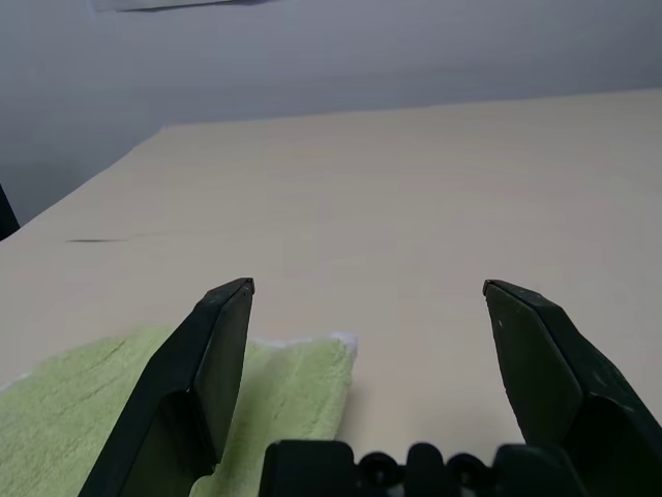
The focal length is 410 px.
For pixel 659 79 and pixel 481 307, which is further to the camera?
pixel 659 79

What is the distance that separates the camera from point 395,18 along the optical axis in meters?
0.701

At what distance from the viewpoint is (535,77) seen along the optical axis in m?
0.737

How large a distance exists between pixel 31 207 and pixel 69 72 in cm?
36.1

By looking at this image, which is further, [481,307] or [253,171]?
[253,171]

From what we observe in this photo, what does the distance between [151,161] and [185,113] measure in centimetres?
34.0

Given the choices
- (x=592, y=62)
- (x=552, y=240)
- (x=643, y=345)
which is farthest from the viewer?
(x=592, y=62)

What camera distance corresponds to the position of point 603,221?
323 mm

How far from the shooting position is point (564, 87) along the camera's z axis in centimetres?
74.5

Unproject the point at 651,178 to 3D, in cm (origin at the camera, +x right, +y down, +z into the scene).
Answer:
(31.4, -7.2, 39.7)

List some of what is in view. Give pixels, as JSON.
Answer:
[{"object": "lime-green towel", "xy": [301, 377]}]

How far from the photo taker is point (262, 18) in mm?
714

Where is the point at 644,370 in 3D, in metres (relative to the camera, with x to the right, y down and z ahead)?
(0.145, 0.054, 0.186)

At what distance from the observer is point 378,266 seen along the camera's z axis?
0.895ft

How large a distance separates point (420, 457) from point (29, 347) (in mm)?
232

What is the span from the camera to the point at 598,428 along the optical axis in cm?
7.1

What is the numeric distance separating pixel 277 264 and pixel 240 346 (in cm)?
17.1

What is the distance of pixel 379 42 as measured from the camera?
2.362 ft
